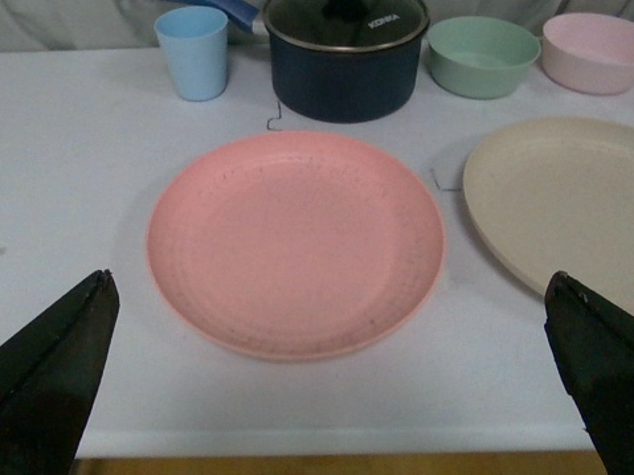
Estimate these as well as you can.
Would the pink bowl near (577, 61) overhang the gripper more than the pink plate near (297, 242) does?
No.
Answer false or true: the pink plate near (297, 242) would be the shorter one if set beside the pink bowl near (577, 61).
False.
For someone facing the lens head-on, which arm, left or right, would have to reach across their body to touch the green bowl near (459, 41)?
Right.
